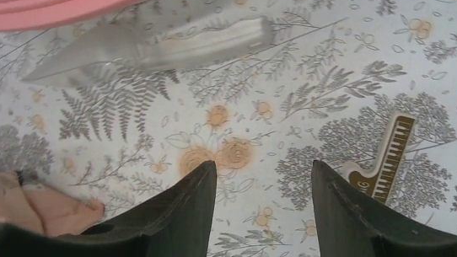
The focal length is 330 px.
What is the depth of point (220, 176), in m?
0.318
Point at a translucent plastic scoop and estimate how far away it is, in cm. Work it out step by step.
Pixel: (108, 50)
Edges: (40, 64), (270, 25)
Apparent size = sqrt((270 - 40)^2 + (64 - 25)^2) = 233 px
Actual size: about 20.3 cm
Depth = focal length * actual size / apparent size = 330 * 20.3 / 233 = 28.8 cm
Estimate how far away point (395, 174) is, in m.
0.275
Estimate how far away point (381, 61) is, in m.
0.272
